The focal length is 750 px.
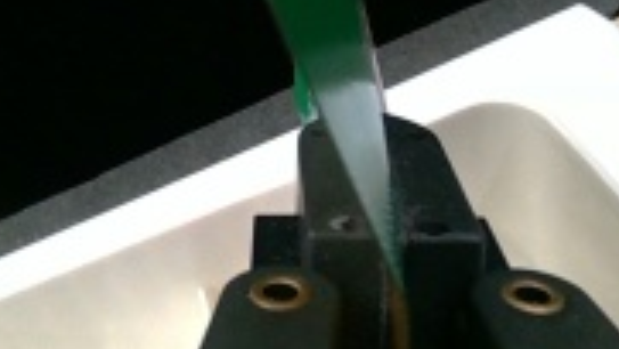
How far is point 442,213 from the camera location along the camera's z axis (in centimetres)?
7.9

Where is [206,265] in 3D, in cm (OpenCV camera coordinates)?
(-4.0, 3.4, 28.8)

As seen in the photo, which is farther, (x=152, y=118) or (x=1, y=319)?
(x=152, y=118)

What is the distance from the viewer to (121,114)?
1.036 m

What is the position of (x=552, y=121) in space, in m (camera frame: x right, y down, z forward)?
(0.090, -0.020, 0.277)

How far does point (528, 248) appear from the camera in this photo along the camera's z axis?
0.322 meters

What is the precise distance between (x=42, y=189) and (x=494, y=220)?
0.892m

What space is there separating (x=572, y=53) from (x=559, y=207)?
17.7 cm

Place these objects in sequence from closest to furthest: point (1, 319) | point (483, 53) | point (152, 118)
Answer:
point (1, 319)
point (483, 53)
point (152, 118)

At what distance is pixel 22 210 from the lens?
109.8 cm

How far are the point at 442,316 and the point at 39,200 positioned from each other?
1.098 m

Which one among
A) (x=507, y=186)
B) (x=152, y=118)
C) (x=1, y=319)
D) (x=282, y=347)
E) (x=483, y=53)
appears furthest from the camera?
(x=152, y=118)

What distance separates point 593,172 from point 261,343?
0.726 feet

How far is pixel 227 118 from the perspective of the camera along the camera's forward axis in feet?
3.626

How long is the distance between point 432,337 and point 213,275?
0.222 metres

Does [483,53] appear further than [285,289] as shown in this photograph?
Yes

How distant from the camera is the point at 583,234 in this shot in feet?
0.931

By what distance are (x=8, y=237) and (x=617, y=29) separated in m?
0.963

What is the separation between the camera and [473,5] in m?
1.240

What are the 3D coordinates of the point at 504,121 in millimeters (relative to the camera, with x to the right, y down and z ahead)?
(76, -21, 291)

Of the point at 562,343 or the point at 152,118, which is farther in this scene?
the point at 152,118

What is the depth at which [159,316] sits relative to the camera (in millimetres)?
298

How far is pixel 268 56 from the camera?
105.5cm
